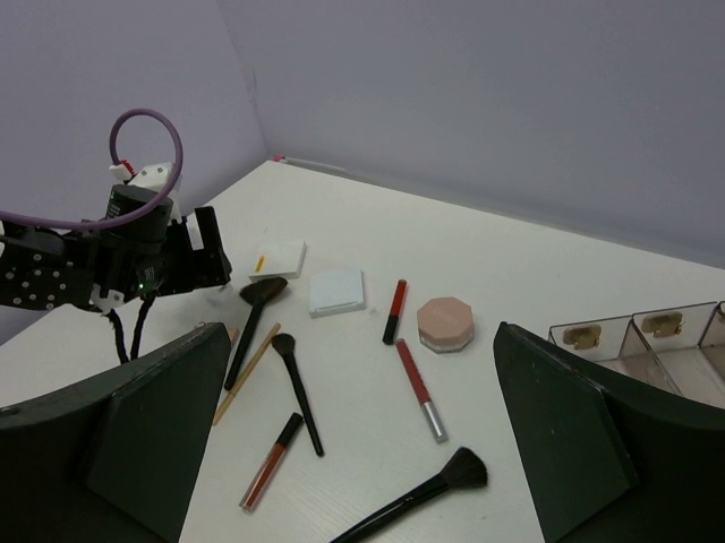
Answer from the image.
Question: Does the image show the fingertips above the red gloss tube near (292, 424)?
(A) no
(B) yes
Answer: B

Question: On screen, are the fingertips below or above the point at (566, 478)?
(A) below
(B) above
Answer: B

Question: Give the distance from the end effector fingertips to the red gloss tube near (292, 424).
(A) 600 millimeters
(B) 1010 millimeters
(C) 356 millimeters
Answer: C

